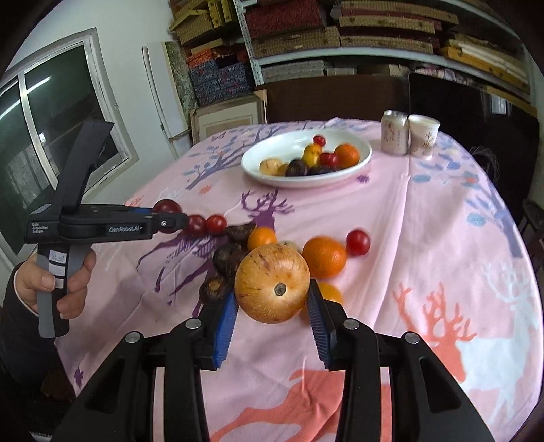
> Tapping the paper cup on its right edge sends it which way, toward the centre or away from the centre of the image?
toward the centre
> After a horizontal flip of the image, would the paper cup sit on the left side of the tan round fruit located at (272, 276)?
yes
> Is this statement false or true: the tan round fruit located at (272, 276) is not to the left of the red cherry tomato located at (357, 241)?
false
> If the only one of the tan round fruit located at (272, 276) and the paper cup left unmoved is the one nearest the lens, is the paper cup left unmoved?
no
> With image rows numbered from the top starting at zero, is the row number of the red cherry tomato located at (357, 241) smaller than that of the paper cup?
no
